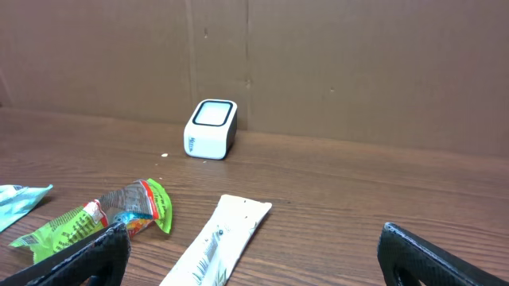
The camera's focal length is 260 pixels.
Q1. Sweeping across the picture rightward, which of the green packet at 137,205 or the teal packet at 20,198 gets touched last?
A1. the green packet

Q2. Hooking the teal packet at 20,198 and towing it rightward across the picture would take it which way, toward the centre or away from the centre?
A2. toward the centre

